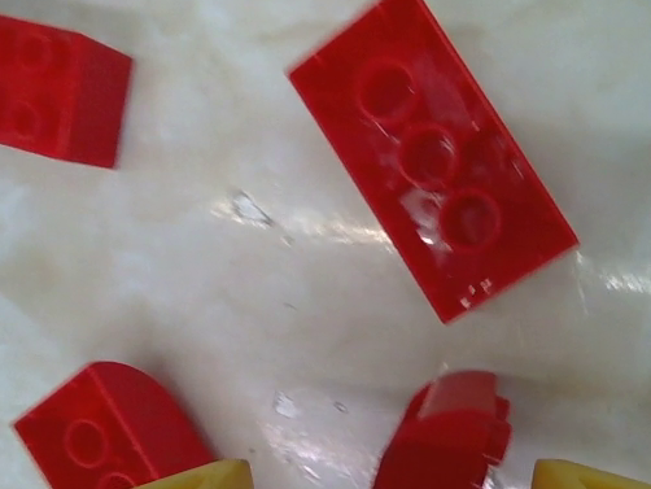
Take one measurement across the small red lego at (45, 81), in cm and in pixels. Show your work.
Actual size ≈ 3.1 cm
Edge pixels: (30, 151), (58, 29)
Size in pixels = √((58 − 30)² + (151 − 29)²) = 125 px
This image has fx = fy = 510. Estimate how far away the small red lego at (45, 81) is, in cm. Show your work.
Depth = focal length × actual size ÷ size in pixels = 510 × 3.1 ÷ 125 = 12.6 cm
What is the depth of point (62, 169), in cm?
15.0
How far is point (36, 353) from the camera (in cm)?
15.8
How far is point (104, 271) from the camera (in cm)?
15.0
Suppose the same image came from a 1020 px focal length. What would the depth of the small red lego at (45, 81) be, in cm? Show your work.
Depth = focal length × actual size ÷ size in pixels = 1020 × 3.1 ÷ 125 = 25.3 cm
